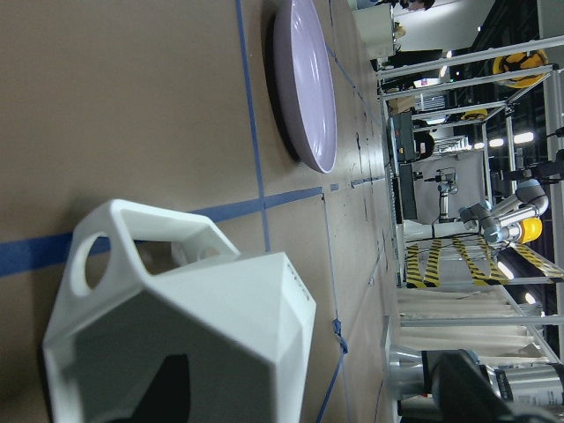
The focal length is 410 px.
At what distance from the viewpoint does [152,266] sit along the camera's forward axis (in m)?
0.188

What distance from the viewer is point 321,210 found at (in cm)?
53.8

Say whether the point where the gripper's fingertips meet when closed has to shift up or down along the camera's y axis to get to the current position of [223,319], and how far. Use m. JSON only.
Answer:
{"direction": "up", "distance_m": 0.027}

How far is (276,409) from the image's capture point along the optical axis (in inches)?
4.37

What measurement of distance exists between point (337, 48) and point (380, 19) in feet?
2.642

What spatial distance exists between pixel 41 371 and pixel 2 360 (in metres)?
0.015

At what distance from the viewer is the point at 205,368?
115 mm

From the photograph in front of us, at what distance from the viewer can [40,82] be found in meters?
0.138

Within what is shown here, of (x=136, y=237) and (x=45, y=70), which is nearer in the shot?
(x=45, y=70)

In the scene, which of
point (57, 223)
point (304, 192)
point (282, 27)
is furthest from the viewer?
point (304, 192)

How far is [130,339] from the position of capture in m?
0.120

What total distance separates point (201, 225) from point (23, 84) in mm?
91

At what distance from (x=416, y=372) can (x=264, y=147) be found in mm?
963

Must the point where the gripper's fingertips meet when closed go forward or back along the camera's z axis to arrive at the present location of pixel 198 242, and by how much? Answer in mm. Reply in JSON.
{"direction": "forward", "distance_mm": 40}

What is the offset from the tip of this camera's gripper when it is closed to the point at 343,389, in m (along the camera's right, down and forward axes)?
(0.068, 0.191, 0.406)

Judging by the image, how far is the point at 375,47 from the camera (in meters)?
1.563

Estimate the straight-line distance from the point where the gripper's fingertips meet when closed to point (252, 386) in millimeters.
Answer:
54

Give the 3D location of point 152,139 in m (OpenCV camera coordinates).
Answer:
(-0.064, -0.034, 0.197)

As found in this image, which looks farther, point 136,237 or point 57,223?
point 136,237

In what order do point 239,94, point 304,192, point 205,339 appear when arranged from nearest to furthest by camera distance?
point 205,339, point 239,94, point 304,192

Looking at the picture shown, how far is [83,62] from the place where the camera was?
0.517 feet

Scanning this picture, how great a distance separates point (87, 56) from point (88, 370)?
4.58 inches

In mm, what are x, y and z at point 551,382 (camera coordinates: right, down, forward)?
(581, 375, 886)

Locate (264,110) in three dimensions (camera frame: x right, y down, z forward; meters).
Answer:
(-0.018, -0.088, 0.357)

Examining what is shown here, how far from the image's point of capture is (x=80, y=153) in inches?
5.99

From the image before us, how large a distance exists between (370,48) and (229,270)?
1603 mm

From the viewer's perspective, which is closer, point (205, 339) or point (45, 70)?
point (205, 339)
